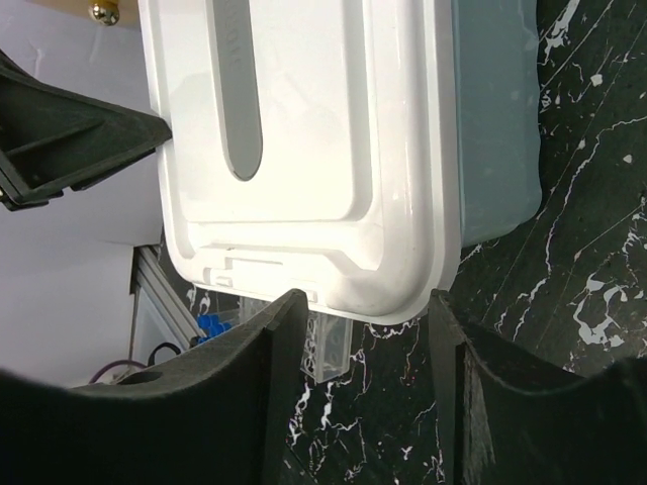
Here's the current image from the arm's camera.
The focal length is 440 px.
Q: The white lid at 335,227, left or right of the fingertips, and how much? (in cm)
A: left by 1.2 cm
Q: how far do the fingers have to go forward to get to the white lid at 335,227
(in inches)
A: 1.3 in
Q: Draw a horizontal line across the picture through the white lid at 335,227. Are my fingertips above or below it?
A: below
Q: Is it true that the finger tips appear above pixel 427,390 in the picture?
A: yes
